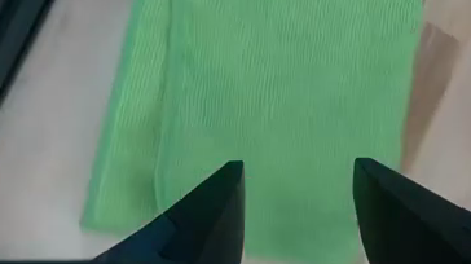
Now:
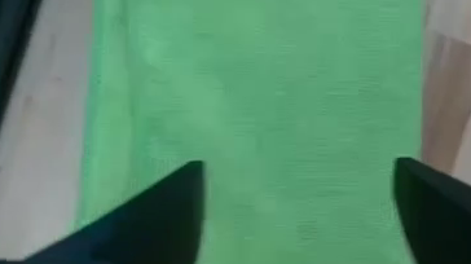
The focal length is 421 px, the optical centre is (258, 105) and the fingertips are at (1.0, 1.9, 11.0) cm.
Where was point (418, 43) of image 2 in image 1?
[413, 32]
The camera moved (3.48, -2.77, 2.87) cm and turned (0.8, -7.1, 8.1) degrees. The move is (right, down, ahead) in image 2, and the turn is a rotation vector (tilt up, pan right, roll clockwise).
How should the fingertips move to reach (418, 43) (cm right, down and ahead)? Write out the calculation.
In image 1: (413, 32)
Lens distortion: small
Without the rotation = (413, 32) rotated by (-0.8, 7.1, -8.1) degrees = (462, 8)
Disparity in x = 462 − 418 = 44 px
Pixels from centre = 462 − 258 = 204 px
Depth = (focal length × move right − pixels from centre × move ahead) / disparity = (421 × 3.48 − 204 × 2.87) / 44 = (1465.08 − 585.48) / 44 = 879.6 / 44 = 20.0 cm
Right of the camera = (x − centre x) × depth / focal length = (418 − 258) × 20.0 / 421 = 7.6 cm
Down from the camera = (y − centre y) × depth / focal length = (43 − 105) × 20.0 / 421 = -2.9 cm
Offset = (right, down, depth) − fingertips = (7.6, -2.9, 20.0) − (1.0, 1.9, 11.0) = (6.6, -4.8, 9.0) cm
If I closed now, would that point be between the fingertips? no
